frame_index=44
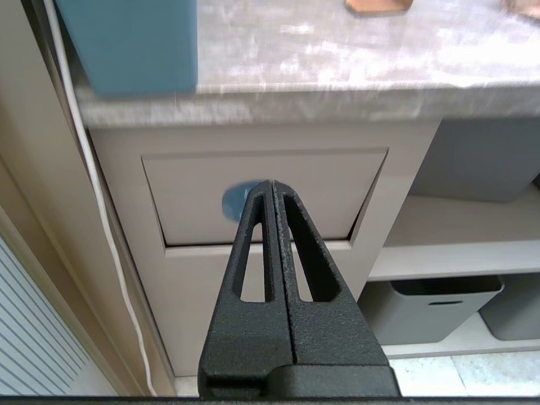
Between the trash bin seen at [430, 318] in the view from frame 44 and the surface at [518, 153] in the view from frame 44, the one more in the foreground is the surface at [518, 153] in the view from frame 44.
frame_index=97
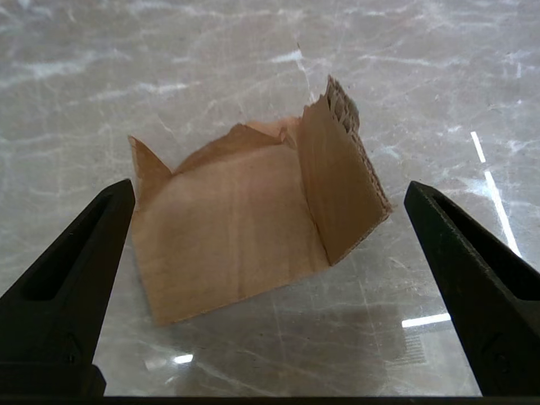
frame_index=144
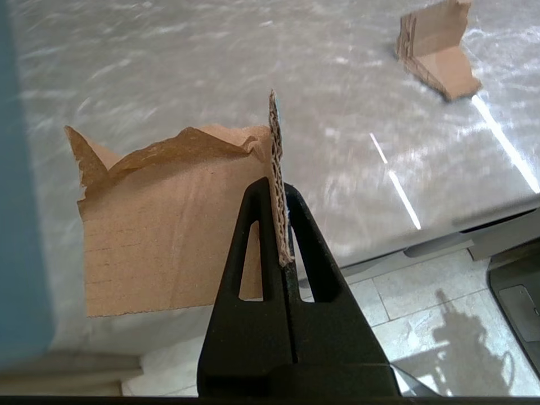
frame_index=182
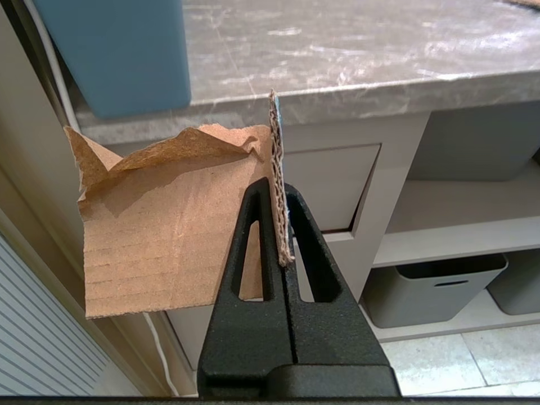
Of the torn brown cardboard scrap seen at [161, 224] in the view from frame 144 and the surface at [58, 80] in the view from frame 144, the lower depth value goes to the torn brown cardboard scrap seen at [161, 224] in the view from frame 144.
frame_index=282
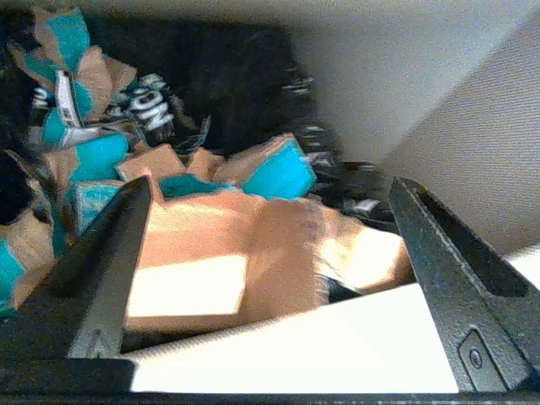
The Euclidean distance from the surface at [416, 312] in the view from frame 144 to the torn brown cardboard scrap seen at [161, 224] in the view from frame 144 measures 1.232 m.
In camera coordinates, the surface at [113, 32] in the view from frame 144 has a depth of 0.455 m.
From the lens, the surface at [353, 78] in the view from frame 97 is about 0.197 m away.
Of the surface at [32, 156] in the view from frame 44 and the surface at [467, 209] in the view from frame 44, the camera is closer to the surface at [32, 156] in the view from frame 44.
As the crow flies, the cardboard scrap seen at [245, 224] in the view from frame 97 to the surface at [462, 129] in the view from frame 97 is 0.117 m.
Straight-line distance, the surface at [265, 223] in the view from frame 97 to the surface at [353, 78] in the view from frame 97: 0.093 m.
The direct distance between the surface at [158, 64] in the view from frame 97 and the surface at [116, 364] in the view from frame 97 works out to 0.157 m.
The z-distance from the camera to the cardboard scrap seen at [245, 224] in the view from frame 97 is 0.168 m.
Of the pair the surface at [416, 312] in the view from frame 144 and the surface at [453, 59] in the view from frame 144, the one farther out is the surface at [416, 312] in the view from frame 144.
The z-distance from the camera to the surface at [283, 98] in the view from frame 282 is 0.291 m.
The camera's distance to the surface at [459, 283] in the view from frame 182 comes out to 0.873 m.
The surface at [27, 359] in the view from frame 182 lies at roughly 0.389 m from the camera.
